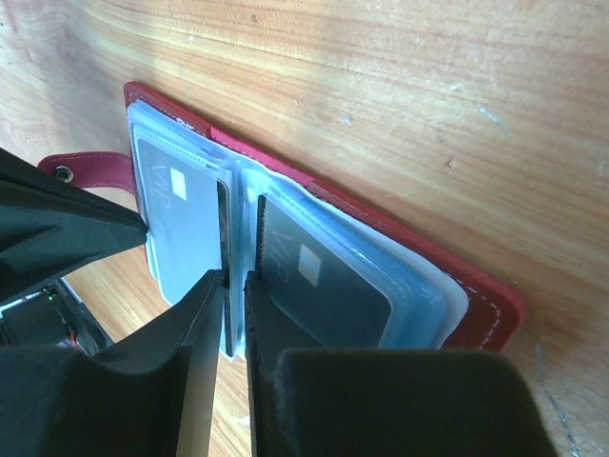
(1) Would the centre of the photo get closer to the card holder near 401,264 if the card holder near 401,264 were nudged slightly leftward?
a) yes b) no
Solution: a) yes
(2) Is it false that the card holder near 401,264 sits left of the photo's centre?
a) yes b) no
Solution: a) yes
